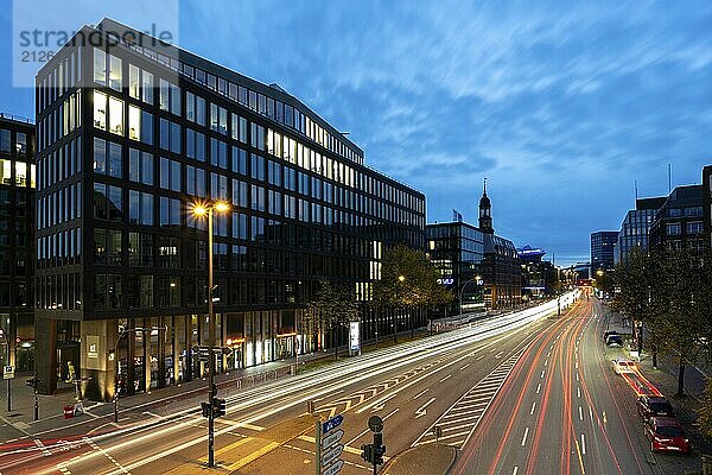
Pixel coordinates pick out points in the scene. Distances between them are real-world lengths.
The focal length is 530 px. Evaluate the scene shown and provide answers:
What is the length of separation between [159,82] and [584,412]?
4378cm

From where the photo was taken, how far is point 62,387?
48781 millimetres

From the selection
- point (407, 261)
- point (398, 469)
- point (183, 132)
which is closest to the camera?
point (398, 469)

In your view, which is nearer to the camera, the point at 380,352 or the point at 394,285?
the point at 380,352

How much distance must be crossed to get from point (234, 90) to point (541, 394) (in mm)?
48708

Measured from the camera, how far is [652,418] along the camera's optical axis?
28172mm

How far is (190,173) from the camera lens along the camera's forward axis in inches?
2040

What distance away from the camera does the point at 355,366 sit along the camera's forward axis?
182ft

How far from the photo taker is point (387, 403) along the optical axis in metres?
37.7

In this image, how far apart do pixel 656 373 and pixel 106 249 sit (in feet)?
164

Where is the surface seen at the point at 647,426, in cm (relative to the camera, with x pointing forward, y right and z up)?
(2881, 1571, -1021)

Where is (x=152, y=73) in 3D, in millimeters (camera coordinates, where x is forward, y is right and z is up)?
(48156, -18341, 14812)

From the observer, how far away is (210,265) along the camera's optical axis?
26.3 metres

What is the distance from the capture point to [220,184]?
2175 inches

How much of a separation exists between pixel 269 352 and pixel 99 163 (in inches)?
1121

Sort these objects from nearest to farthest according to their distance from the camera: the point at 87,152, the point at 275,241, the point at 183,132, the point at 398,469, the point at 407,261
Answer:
the point at 398,469 → the point at 87,152 → the point at 183,132 → the point at 275,241 → the point at 407,261

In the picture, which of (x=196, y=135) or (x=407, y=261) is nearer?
(x=196, y=135)

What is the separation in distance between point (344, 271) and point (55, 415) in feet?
151

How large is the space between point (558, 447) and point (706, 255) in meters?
14.1

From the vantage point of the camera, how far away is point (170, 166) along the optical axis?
162 ft

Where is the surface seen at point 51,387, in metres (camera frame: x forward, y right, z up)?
(46.25, -26.35, -12.99)

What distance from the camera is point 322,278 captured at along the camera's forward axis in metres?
72.2

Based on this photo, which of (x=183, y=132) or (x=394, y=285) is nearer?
(x=183, y=132)
